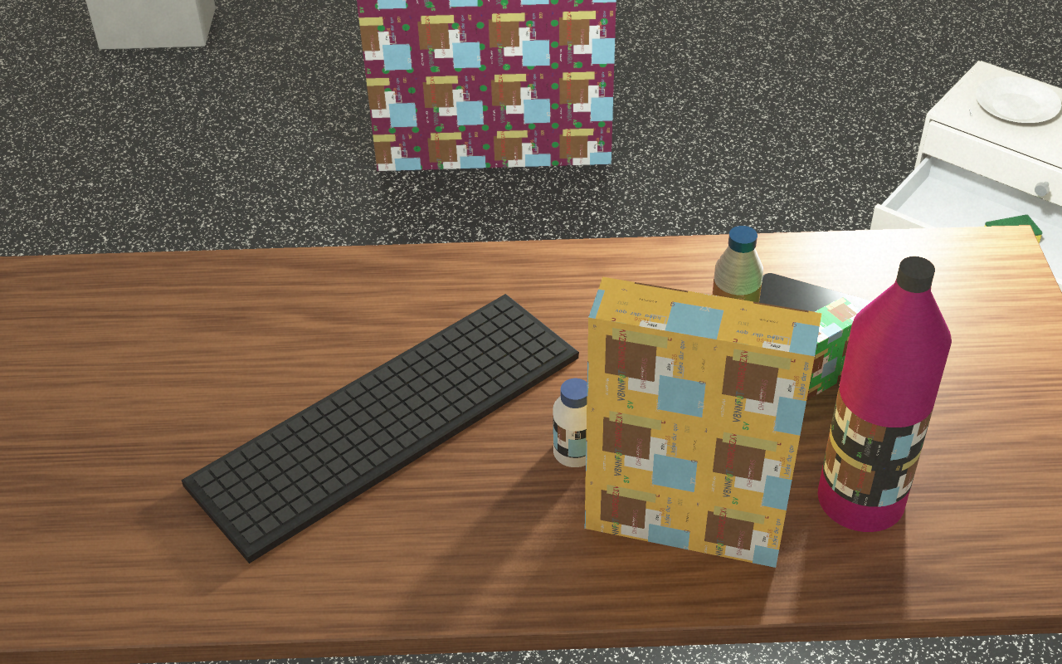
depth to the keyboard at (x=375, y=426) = 1.42 m
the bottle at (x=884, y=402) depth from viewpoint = 1.20 m
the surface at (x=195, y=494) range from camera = 1.36 m
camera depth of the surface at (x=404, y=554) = 1.32 m
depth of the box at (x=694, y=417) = 1.19 m
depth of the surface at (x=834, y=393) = 1.47 m
